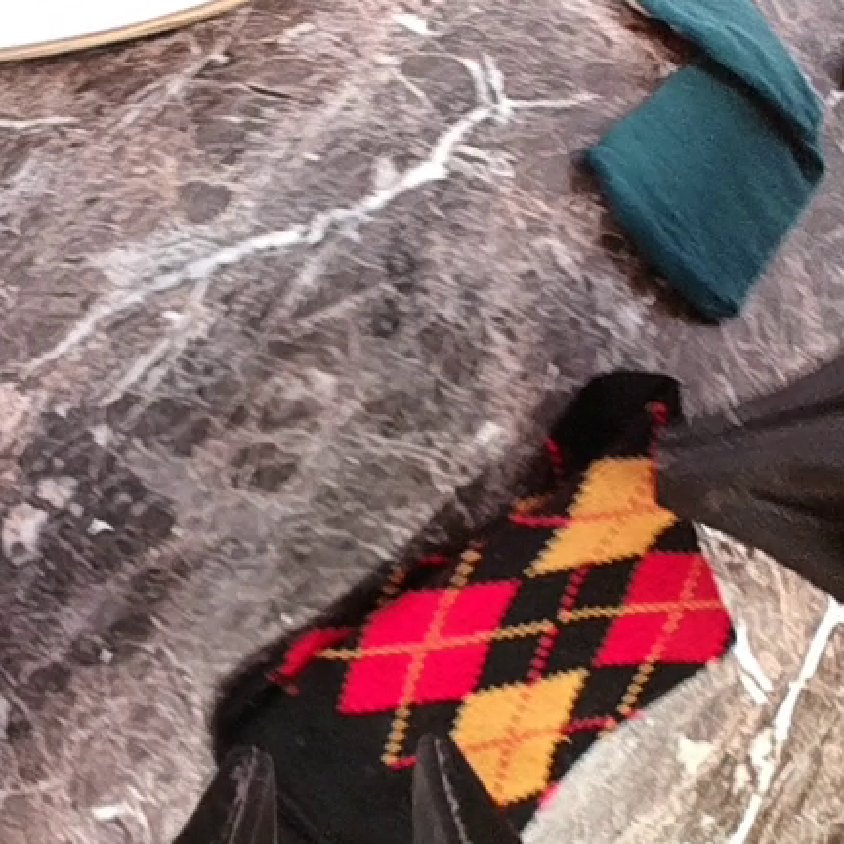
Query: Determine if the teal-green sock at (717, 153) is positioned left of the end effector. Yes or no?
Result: No
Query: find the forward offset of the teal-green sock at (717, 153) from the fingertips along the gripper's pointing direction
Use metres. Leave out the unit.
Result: 0.194
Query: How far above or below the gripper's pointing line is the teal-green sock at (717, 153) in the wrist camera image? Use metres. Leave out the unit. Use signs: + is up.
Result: 0.090
